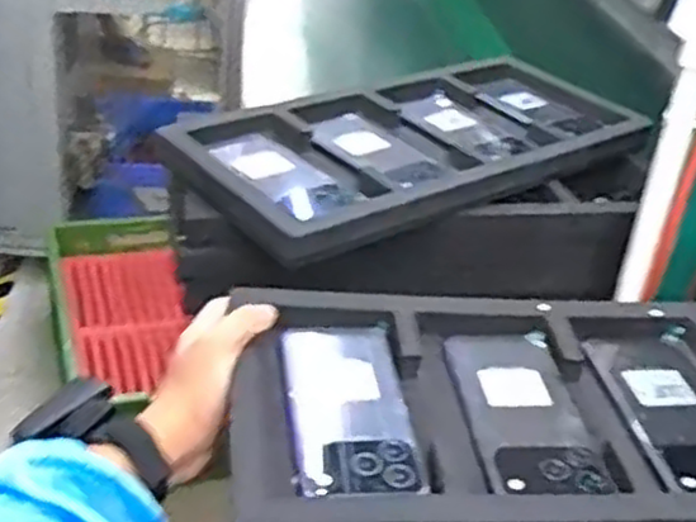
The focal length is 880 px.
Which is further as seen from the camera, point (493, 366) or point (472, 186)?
point (472, 186)

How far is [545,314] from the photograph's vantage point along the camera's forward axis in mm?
643

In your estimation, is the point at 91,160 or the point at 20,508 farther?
the point at 91,160

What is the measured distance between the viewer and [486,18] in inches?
86.19

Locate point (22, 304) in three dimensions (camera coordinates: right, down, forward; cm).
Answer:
(-75.0, 10.1, 201.4)

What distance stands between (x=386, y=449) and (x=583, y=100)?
58.6 centimetres

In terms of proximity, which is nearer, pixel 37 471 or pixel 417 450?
pixel 37 471

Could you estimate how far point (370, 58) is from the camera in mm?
2373

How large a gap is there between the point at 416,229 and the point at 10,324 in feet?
4.912

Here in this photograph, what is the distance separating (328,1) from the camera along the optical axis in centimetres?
256.4

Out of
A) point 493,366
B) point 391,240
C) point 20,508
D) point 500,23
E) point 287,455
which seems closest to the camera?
point 20,508

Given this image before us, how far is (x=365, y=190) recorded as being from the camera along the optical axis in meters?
0.749

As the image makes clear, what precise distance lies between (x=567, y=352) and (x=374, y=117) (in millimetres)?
372

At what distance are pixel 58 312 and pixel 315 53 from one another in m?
1.050

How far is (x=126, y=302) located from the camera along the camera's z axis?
1.997m

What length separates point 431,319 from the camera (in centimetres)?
63.3

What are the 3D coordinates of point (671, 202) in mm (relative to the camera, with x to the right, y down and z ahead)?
(259, -47, 707)

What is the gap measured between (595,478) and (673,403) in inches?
4.29

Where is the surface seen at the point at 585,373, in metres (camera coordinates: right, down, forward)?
(0.164, 0.077, 0.607)

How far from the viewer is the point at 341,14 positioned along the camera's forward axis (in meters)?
2.486

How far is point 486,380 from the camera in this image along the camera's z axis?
1.944ft

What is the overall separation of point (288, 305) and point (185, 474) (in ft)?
0.444

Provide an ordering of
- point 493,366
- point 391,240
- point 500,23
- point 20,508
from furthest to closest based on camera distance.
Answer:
point 500,23, point 391,240, point 493,366, point 20,508
